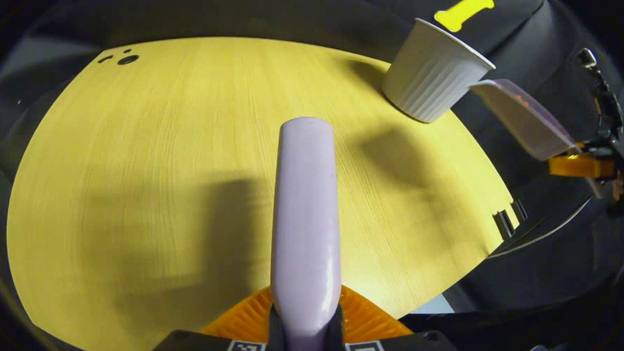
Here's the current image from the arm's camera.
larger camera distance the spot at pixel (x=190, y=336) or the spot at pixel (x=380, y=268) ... the spot at pixel (x=380, y=268)
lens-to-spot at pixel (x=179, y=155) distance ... 23.0 centimetres
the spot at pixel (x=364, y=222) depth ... 26.2 centimetres
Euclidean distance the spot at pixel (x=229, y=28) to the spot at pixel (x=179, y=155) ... 46.2 centimetres
